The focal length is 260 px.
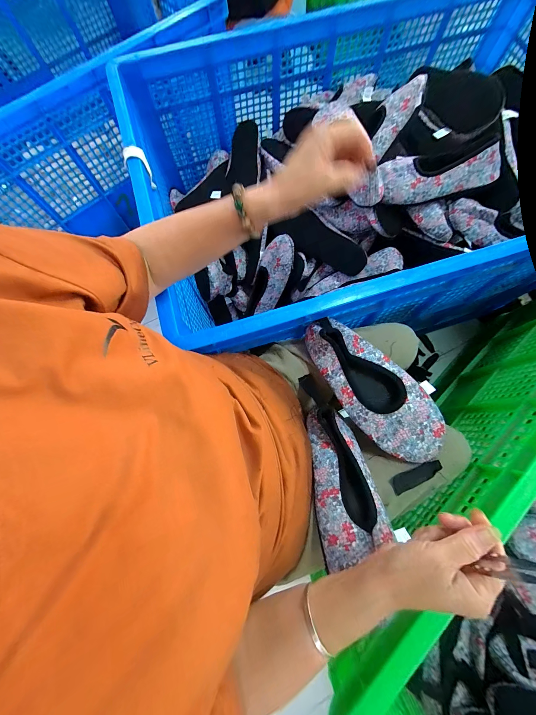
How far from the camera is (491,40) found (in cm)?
71.1

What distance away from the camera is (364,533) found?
338 mm

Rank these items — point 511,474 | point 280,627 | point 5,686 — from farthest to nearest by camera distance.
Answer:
point 511,474, point 280,627, point 5,686

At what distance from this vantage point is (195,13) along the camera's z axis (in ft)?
1.915

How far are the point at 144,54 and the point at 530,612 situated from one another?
1.279 m

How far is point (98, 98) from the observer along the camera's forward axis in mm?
597

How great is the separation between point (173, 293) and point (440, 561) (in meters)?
0.467

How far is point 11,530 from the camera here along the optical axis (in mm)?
121

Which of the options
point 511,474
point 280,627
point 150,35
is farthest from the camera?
point 150,35

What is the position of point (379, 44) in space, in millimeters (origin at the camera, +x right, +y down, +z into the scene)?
(277, -779, 655)

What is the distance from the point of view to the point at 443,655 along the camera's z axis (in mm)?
501

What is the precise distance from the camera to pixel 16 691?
11.2 centimetres

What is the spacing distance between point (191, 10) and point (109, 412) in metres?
0.899

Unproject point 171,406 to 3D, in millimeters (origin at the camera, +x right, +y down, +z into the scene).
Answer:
(-77, 39, 208)

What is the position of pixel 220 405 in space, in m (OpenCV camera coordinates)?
(-0.044, 0.045, 0.247)

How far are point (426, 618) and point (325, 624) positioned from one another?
0.449 feet

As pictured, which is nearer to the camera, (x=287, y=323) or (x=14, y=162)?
(x=287, y=323)

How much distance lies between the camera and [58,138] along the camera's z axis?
612mm

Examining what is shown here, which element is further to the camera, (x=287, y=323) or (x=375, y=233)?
(x=375, y=233)

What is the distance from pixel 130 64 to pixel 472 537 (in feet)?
3.153

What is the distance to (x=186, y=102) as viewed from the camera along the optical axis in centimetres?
63.9

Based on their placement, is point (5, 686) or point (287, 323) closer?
point (5, 686)

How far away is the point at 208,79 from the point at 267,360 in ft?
2.213
